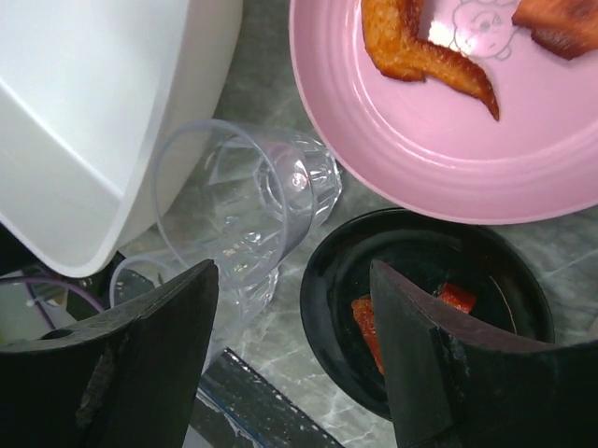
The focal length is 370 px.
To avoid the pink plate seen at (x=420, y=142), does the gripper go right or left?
left
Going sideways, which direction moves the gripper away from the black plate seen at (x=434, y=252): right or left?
left
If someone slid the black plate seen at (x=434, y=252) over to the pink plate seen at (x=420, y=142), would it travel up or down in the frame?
up
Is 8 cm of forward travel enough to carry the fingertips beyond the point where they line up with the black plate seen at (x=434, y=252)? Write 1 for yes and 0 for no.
1
